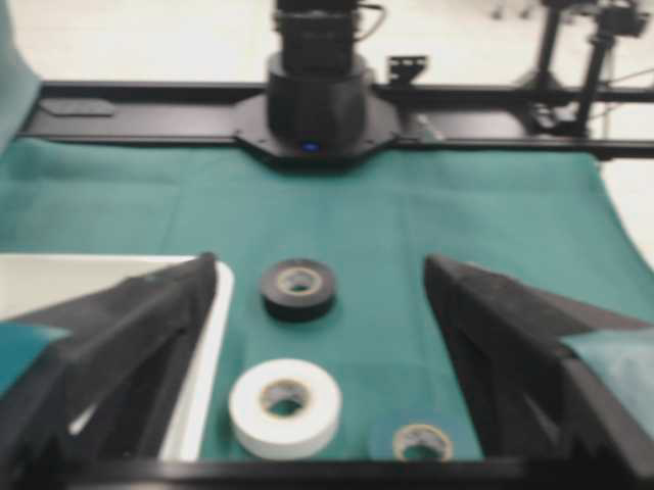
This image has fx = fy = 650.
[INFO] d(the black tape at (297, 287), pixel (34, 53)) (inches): 105.5
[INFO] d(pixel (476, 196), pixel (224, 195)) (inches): 11.0
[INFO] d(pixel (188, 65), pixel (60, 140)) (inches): 77.3
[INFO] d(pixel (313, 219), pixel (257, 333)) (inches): 6.9
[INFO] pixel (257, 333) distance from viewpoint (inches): 21.4
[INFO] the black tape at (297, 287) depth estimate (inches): 22.9
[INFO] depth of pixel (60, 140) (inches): 31.9
